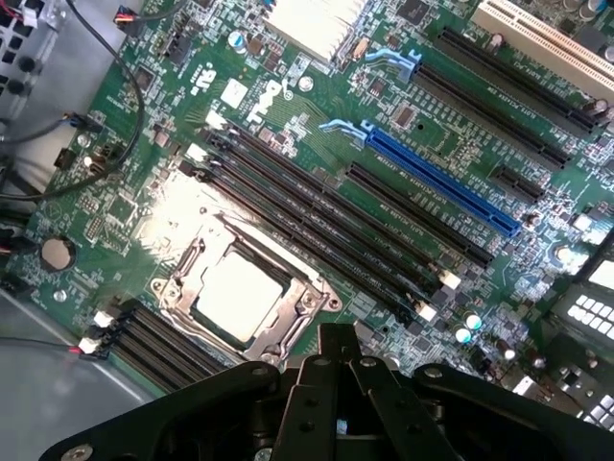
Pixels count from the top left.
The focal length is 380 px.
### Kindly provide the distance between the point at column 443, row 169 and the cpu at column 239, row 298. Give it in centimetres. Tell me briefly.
Roughly 13.4 cm.

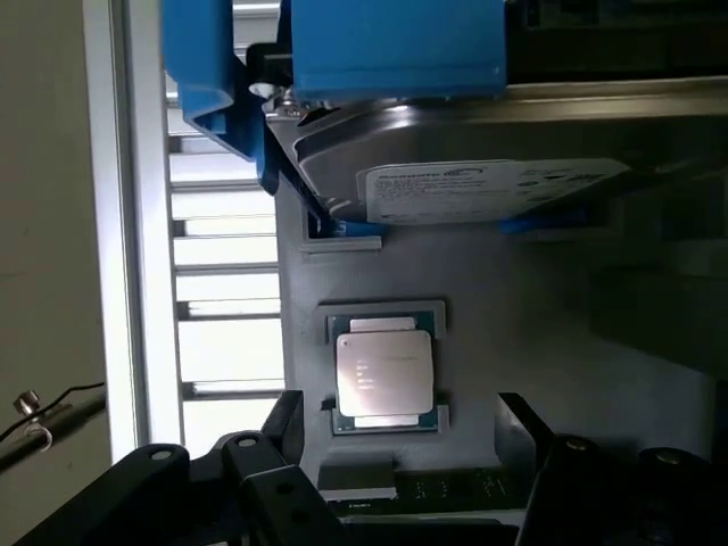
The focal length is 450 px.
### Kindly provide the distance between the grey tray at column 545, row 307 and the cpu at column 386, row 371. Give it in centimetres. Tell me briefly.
Roughly 8.0 cm.

